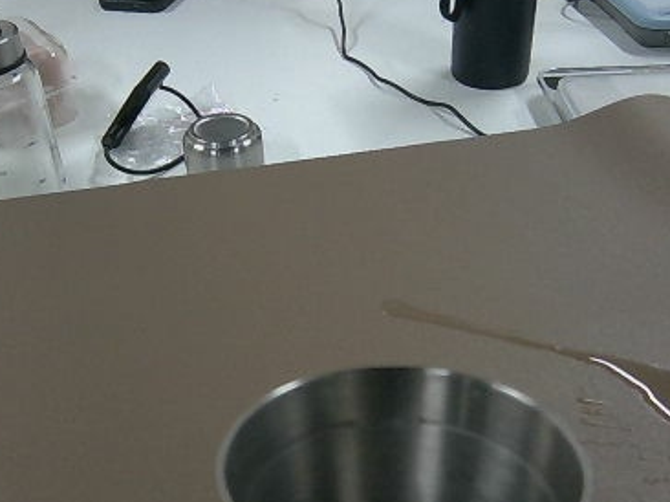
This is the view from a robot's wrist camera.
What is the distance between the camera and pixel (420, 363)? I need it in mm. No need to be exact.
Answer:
332 millimeters
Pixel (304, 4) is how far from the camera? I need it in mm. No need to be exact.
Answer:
955 millimeters
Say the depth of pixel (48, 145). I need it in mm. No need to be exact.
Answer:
500 millimeters
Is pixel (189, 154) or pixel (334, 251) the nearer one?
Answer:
pixel (334, 251)
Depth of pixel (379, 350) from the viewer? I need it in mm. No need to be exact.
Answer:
339 millimeters
